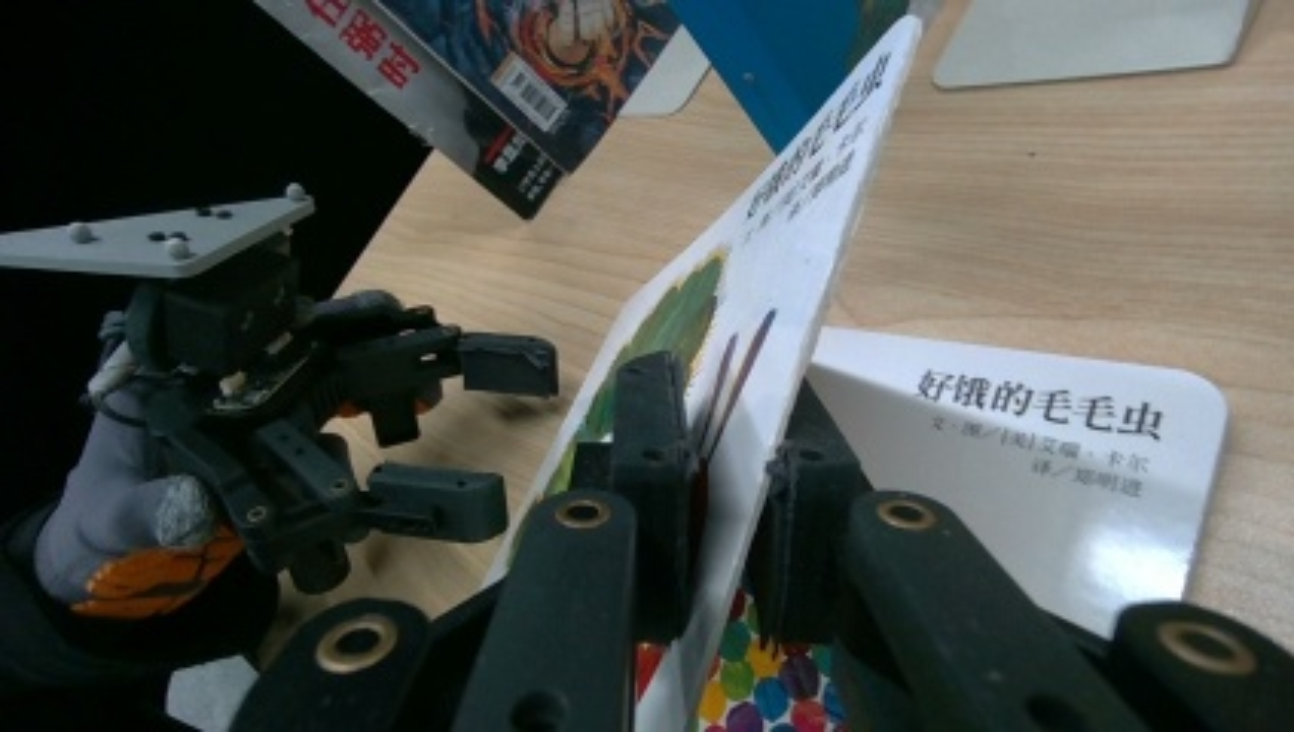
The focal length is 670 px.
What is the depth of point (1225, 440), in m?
0.134
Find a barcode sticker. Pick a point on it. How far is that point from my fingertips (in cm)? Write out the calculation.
Where the fingertips would meet: at (698, 404), depth ≈ 11.2 cm
Barcode sticker: at (520, 83), depth ≈ 34.7 cm
Ahead = object depth − fingertip depth = 34.7 − 11.2 = 23.5 cm
Right of the fingertips ≈ -7.4 cm
Down from the fingertips ≈ -15.4 cm
Distance = √(ahead² + right² + down²) = √(23.5² + (-7.4)² + (-15.4)²) = 29.1 cm
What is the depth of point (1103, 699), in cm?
4.6
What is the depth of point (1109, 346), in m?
0.156
